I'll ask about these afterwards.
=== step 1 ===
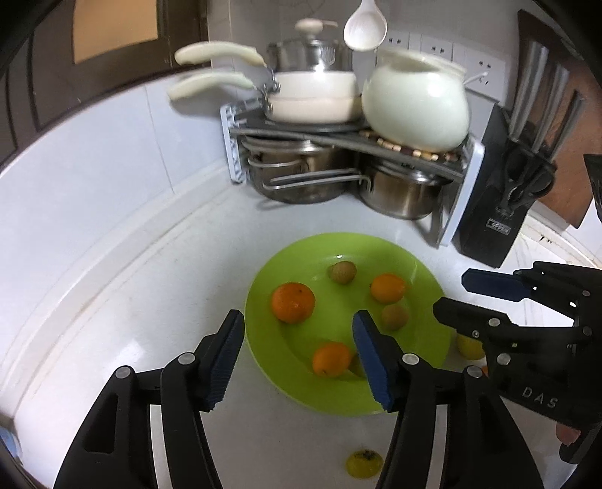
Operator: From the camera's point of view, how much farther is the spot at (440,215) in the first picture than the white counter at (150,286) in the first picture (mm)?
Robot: 84 millimetres
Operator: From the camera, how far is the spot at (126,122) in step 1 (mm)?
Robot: 218 millimetres
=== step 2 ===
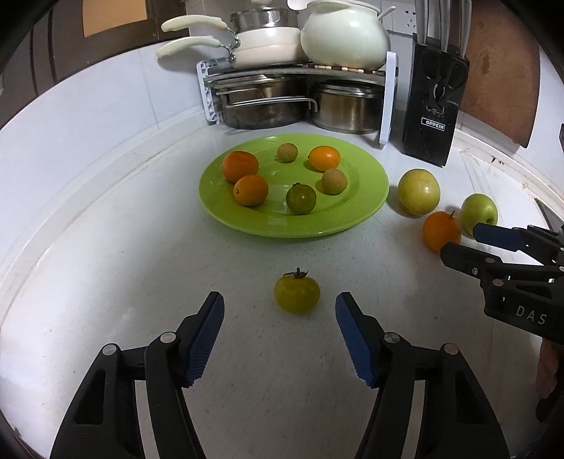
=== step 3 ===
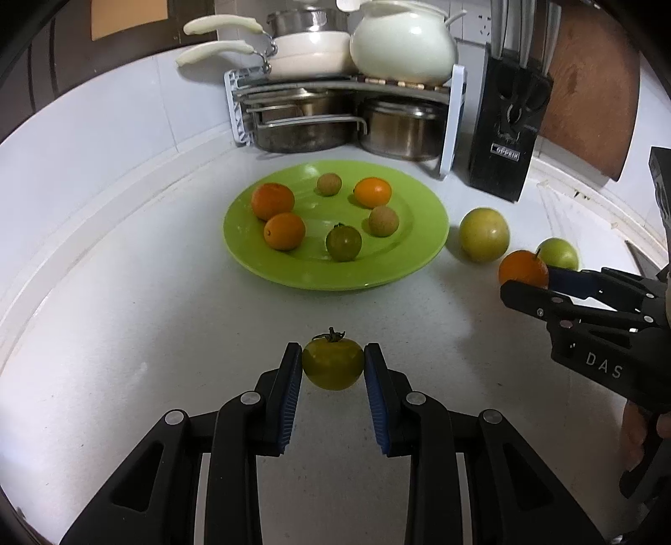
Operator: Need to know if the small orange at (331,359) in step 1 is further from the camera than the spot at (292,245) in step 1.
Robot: no
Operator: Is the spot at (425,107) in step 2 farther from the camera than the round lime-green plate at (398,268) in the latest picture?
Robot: yes
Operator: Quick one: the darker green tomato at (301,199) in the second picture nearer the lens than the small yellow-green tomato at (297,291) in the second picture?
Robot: no
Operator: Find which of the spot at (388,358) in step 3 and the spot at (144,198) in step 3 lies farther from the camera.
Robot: the spot at (144,198) in step 3
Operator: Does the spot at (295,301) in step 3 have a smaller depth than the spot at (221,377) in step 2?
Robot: no
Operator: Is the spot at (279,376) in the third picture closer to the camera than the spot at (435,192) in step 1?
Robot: yes
